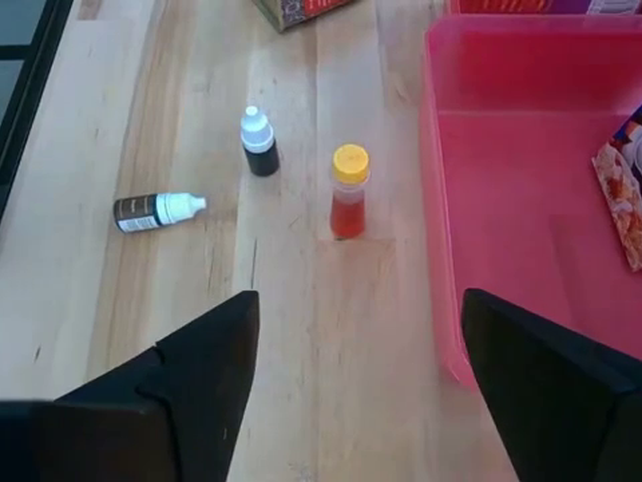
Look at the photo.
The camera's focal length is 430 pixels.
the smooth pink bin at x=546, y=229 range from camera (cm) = 24.3
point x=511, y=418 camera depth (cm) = 8.5
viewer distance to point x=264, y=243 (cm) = 24.7
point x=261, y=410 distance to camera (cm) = 21.2
